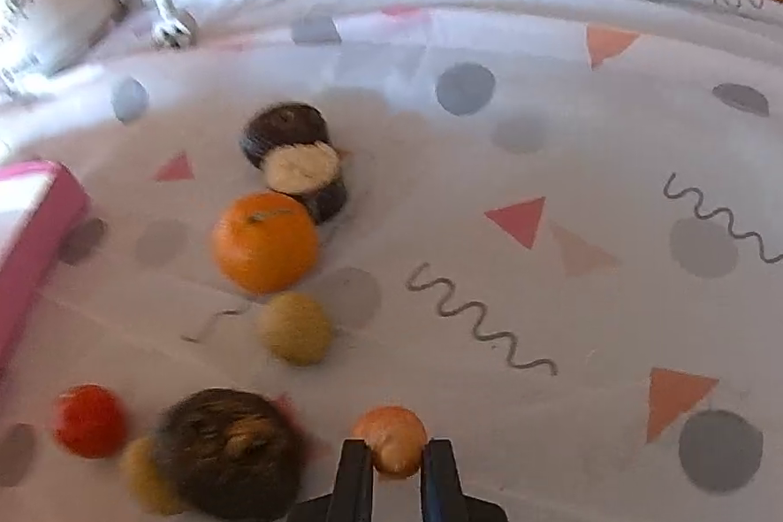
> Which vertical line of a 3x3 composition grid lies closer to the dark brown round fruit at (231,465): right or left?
left
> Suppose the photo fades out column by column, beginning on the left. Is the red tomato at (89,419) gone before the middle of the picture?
yes
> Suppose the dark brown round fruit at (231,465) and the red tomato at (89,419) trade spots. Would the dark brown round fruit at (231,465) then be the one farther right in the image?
no
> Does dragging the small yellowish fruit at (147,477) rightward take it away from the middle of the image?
no
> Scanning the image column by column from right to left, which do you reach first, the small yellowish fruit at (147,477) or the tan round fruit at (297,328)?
the tan round fruit
